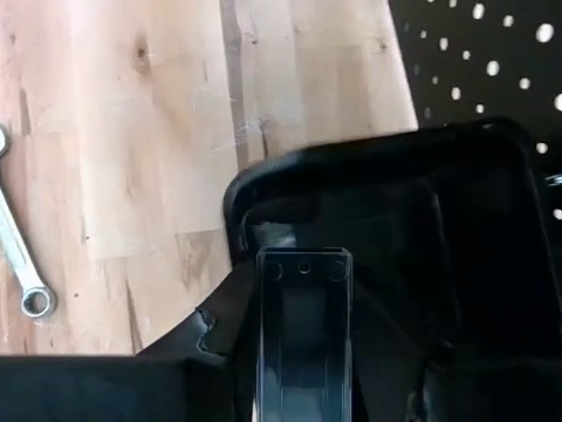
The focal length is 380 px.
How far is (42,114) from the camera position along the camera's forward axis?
21.3 centimetres

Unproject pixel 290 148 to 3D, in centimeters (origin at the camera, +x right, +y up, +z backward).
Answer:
(0.6, 3.8, -22.9)

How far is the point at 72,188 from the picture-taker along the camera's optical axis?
0.688 feet

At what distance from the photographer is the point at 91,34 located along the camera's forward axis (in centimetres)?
22.2

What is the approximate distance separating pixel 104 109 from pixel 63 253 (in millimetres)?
86

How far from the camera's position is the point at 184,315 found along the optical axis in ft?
0.69

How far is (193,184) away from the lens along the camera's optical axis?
21.9cm

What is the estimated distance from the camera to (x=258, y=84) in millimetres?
231

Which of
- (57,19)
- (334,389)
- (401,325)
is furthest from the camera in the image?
(57,19)

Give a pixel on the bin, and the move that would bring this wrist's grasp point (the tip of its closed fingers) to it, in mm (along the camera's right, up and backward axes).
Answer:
(396, 223), offset (53, 12, -88)

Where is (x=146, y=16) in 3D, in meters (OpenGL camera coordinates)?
(-0.082, 0.119, -0.228)

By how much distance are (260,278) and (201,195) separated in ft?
0.45

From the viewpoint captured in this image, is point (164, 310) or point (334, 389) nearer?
point (334, 389)

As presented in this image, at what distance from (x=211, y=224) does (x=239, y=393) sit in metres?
0.16

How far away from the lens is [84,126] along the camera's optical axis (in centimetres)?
21.5

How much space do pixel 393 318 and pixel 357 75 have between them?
20.0 centimetres

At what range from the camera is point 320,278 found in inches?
3.61

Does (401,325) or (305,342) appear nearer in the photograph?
(401,325)
